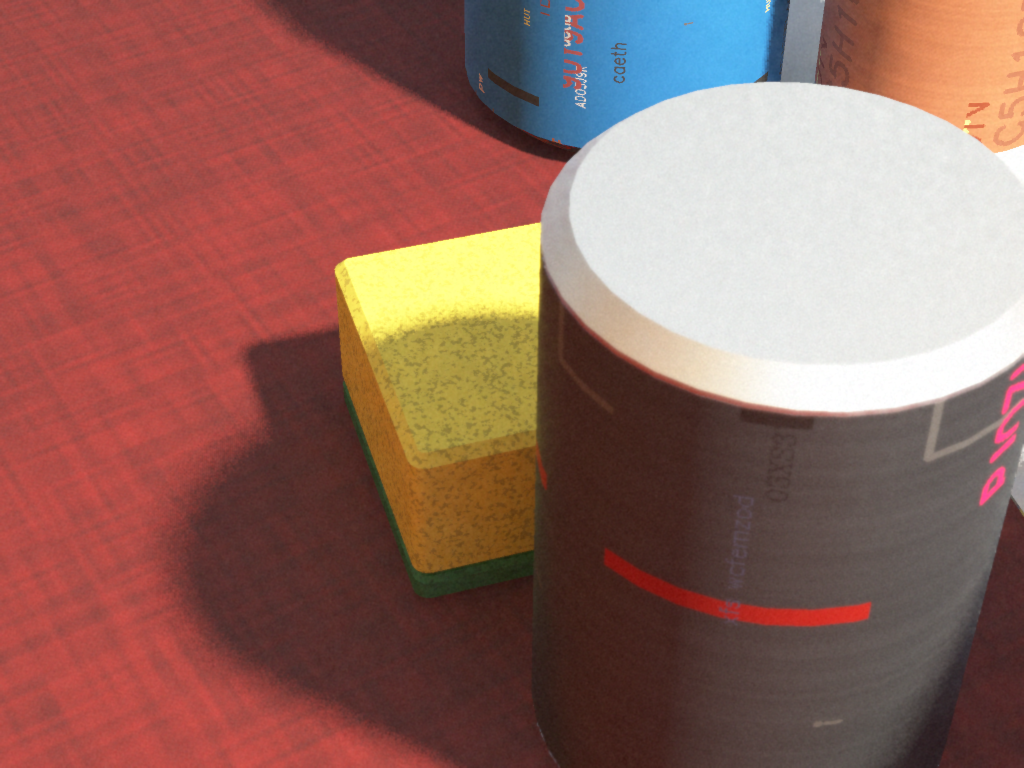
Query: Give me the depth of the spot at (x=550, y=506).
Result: about 28.9 cm
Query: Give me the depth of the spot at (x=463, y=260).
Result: about 37.4 cm
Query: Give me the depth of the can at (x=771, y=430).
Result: about 24.5 cm
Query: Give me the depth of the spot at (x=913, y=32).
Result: about 42.0 cm
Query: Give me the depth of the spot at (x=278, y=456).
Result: about 38.6 cm
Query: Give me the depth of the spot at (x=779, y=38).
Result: about 46.0 cm
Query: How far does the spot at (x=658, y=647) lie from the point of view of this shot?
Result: about 28.1 cm
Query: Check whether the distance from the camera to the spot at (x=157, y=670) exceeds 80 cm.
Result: nope
